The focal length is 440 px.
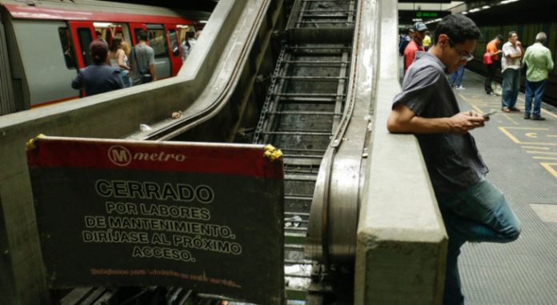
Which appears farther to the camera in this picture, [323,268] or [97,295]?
[323,268]

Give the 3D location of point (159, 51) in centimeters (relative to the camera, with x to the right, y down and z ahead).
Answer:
(-303, -257, 1127)

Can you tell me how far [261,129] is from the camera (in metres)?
5.90

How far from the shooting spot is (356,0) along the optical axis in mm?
8492

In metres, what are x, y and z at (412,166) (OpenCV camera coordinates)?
(0.57, 0.06, 1.89)

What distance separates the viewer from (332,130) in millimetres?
5598

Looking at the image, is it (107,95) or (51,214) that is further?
(107,95)

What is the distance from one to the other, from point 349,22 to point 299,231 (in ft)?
15.8

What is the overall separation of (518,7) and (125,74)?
1457cm

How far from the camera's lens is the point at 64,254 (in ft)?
6.68

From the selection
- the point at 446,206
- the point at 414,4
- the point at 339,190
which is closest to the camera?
the point at 446,206

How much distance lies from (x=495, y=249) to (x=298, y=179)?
2.05 metres

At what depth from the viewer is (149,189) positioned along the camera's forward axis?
1888 millimetres

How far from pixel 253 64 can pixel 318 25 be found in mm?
1912

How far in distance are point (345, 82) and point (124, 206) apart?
4964 millimetres

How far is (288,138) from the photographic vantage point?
584 centimetres

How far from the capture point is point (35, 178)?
1.98 metres

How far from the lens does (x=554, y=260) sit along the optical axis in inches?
140

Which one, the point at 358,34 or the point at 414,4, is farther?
the point at 414,4

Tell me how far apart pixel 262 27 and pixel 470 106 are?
5.50m

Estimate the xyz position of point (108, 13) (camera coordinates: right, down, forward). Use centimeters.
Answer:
(-346, -283, 899)

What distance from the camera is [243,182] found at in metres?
1.81

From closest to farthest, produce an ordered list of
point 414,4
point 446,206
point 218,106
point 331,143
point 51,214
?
point 51,214 < point 446,206 < point 331,143 < point 218,106 < point 414,4
